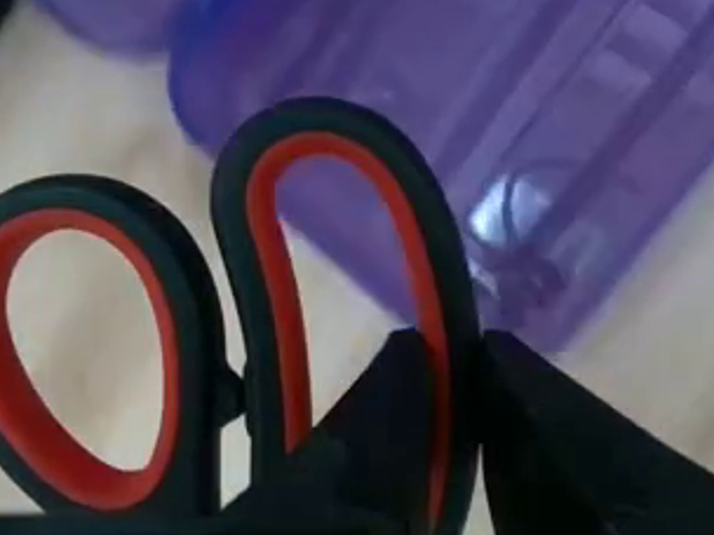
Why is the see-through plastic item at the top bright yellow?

It isn't yellow; the see-through plastic item is purple.

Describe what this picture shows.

A close-up of scissors with dark and red handles, with black gripper fingers at one handle and a translucent purple plastic item behind them on a pale surface.

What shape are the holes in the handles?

Elongated ovals

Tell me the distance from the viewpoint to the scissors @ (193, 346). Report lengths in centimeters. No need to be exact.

Around 10 centimetres.

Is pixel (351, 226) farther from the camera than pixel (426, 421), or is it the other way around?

That's pixel (351, 226).

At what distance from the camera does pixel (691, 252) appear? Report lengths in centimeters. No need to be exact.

It's 21 centimetres away.

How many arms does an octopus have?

Eight

